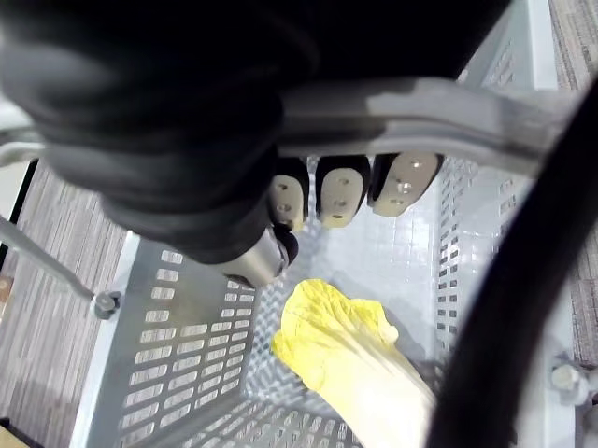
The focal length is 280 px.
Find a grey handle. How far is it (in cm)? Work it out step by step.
Pixel: (420, 106)
Endpoints: (427, 149), (433, 79)
Span in pixels = √((433 − 427)² + (149 − 79)²) = 70 px
True span ≈ 1.6 cm
Depth = focal length × true span / span in pixels = 280 × 1.6 / 70 = 6.4 cm
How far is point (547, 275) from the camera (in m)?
0.073
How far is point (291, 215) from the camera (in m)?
0.108
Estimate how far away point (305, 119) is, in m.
0.068
